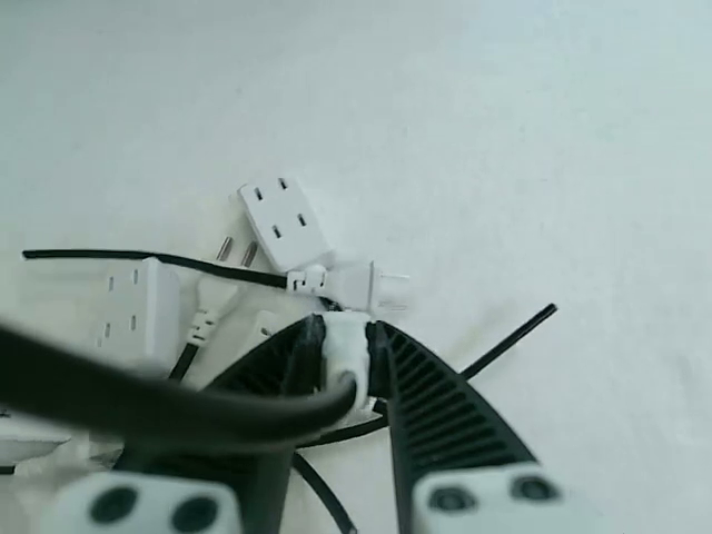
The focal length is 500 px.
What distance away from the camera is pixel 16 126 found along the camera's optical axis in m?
0.29

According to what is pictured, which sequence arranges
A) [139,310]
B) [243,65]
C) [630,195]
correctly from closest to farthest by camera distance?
1. [139,310]
2. [630,195]
3. [243,65]

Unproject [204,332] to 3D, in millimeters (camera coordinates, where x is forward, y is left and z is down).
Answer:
(221, 71, 29)

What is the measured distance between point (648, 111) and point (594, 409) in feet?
0.51

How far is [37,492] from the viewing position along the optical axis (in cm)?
19.7

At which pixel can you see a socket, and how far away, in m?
(284, 223), 0.223 m

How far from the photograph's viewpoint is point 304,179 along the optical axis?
10.04 inches

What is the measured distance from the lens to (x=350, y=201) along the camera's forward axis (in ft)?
0.81

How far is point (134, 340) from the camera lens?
19.7cm

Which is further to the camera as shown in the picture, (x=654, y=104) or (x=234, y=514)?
(x=654, y=104)

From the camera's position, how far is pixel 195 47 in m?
0.31

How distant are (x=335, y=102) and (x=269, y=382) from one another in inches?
8.02

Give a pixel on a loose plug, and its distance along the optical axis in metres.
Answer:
(362, 285), 0.216 metres

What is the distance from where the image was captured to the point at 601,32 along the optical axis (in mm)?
282

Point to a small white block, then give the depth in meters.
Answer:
(346,350), 0.126 meters

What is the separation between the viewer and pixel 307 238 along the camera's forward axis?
22.1 cm

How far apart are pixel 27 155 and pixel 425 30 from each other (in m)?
0.24

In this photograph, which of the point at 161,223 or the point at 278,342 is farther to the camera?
the point at 161,223

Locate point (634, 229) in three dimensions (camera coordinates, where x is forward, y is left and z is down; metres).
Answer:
(0.228, -0.122, -0.017)

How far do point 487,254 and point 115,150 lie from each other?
0.672 feet
